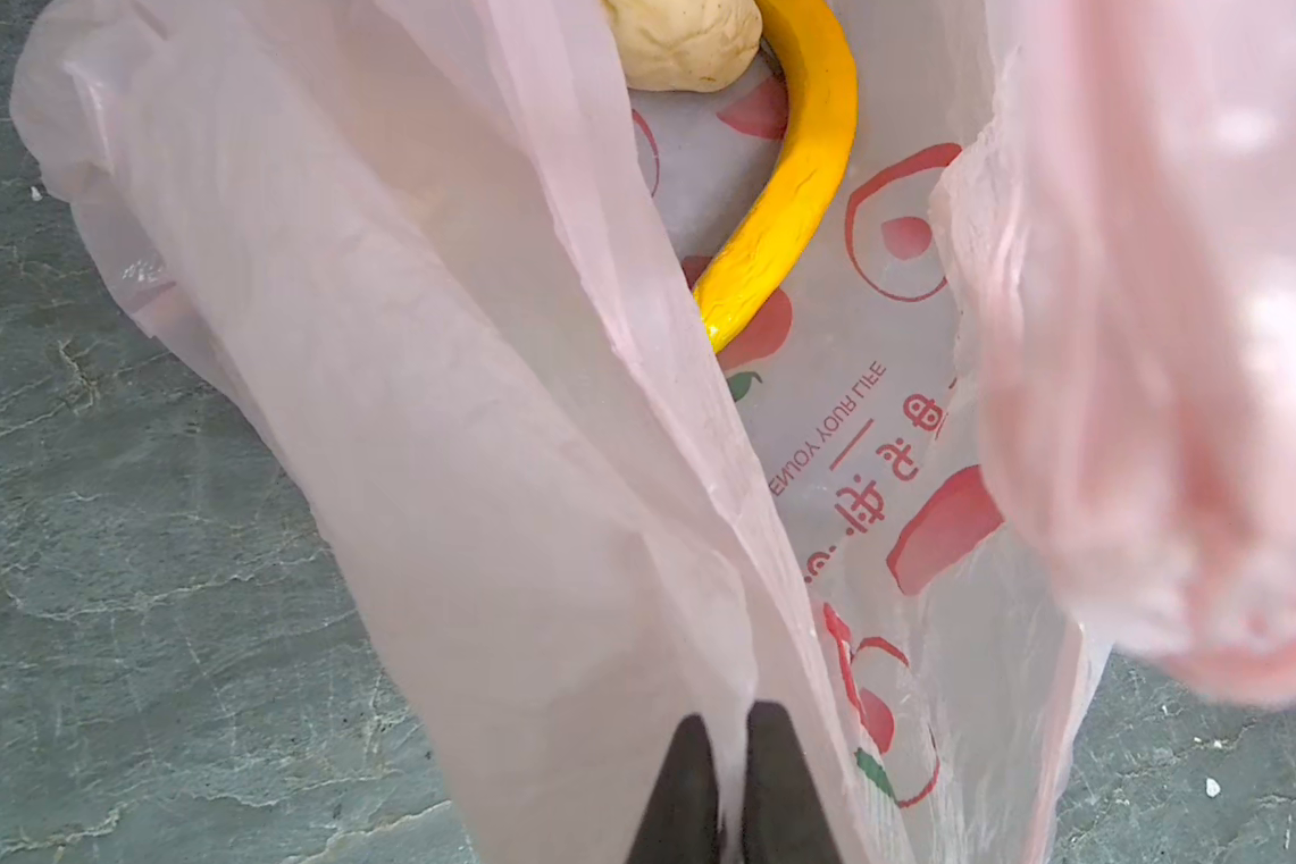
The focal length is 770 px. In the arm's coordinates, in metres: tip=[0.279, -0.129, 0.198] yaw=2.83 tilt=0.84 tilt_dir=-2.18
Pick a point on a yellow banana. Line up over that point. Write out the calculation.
Yellow banana: at (807, 151)
Spot straight below the gripper: (727, 766)
Offset right in the image ≈ 0.089 m
Offset up in the image ≈ 0.188 m
Image right, in the arm's axes = (cos(yaw), sin(yaw)) = (cos(2.83), sin(2.83)) = (-0.952, 0.307)
Image up, in the arm's axes = (-sin(yaw), cos(yaw)) = (-0.307, -0.952)
Move = offset right × image right + offset up × image up = 0.089 × (-0.952, 0.307) + 0.188 × (-0.307, -0.952) = (-0.142, -0.152) m
Target = tip + move = (0.279, -0.129) + (-0.142, -0.152) = (0.137, -0.281) m
Length of the move = √((-0.142)² + (-0.152)²) = 0.208 m
Lined up before the move (within 0.02 m)? 0.208 ≥ 0.02, so no
